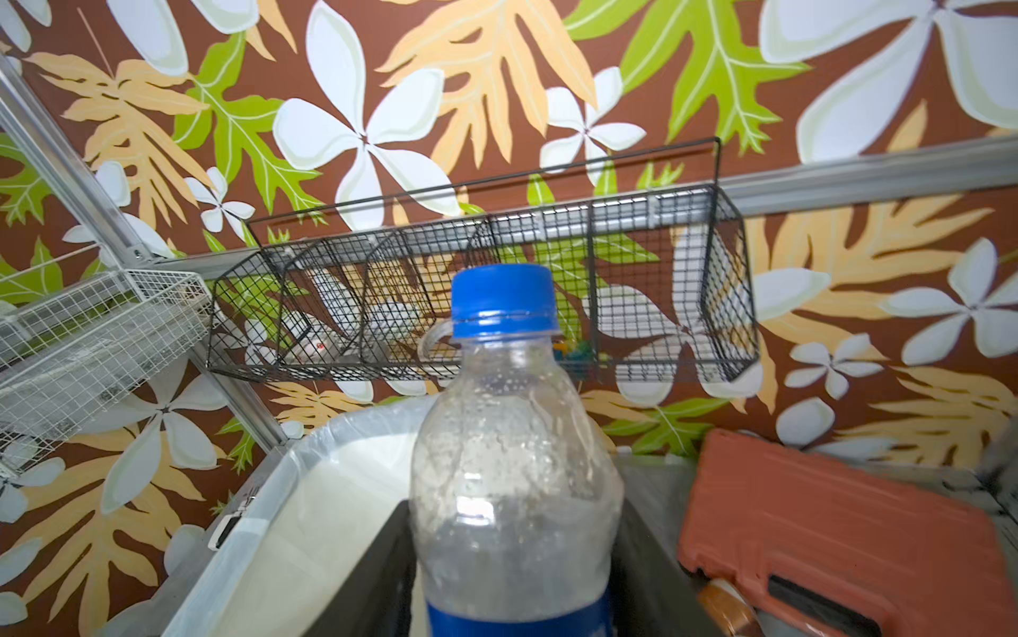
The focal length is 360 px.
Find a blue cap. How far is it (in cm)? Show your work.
Position in the image: (503, 297)
Edge pixels: (451, 303), (555, 296)
Span in pixels = sqrt((555 - 451)^2 + (303 - 296)^2) = 104 px
Physical span: about 2.7 cm
Depth = focal length * physical span / span in pixels = 360 * 2.7 / 104 = 9.3 cm
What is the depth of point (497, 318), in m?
0.088
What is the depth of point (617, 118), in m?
0.343
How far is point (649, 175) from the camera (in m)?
0.365
